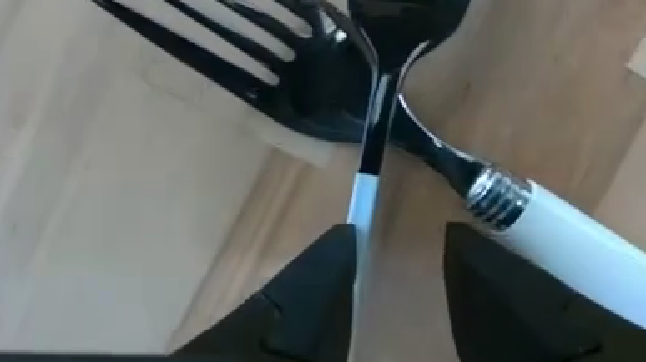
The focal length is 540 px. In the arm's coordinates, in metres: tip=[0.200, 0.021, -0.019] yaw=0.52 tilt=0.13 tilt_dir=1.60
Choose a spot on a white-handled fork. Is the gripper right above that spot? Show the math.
White-handled fork: pixel (601, 267)
Spot straight below the gripper: (405, 249)
Gap right in the picture ≈ 0.035 m
Gap up in the picture ≈ -0.001 m
Picture right, in the arm's axes = (cos(yaw), sin(yaw)) = (cos(0.52), sin(0.52)) = (0.868, 0.497)
Picture up, in the arm's axes = (-sin(yaw), cos(yaw)) = (-0.497, 0.868)
Move = gap right · picture right + gap up · picture up = 0.035 · (0.868, 0.497) + (-0.001) · (-0.497, 0.868) = (0.031, 0.017) m
Goal = tip + move = (0.200, 0.021) + (0.031, 0.017) = (0.231, 0.038) m
Distance to move = √(0.031² + 0.017²) = 0.035 m
Lined up (within 0.02 m)? 0.035 ≥ 0.02, so no
